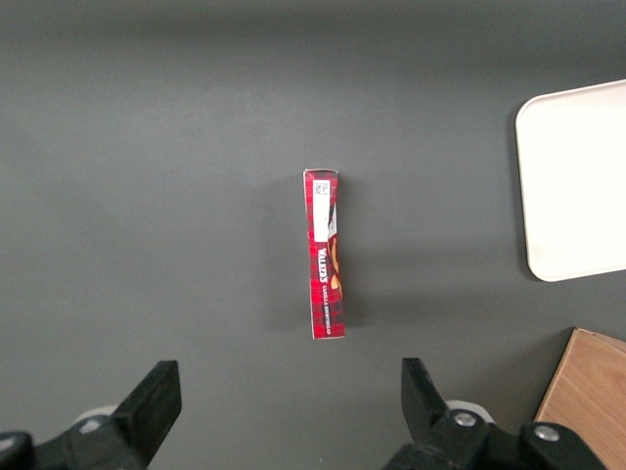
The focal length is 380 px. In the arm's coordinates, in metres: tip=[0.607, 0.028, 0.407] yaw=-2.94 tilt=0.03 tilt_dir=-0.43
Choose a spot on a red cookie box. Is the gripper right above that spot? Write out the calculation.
Red cookie box: at (326, 256)
Where the gripper would land: (309, 244)
Gap right in the picture ≈ 0.019 m
Gap up in the picture ≈ -0.015 m
Picture right, in the arm's axes = (cos(yaw), sin(yaw)) = (cos(-2.94), sin(-2.94)) = (-0.980, -0.200)
Picture up, in the arm's axes = (-sin(yaw), cos(yaw)) = (0.200, -0.980)
Move = gap right × picture right + gap up × picture up = 0.019 × (-0.980, -0.200) + (-0.015) × (0.200, -0.980) = (-0.022, 0.011) m
Goal = tip + move = (0.607, 0.028) + (-0.022, 0.011) = (0.585, 0.039) m
Length of the move = √((-0.022)² + 0.011²) = 0.025 m
Lined up (within 0.02 m)? 0.025 ≥ 0.02, so no
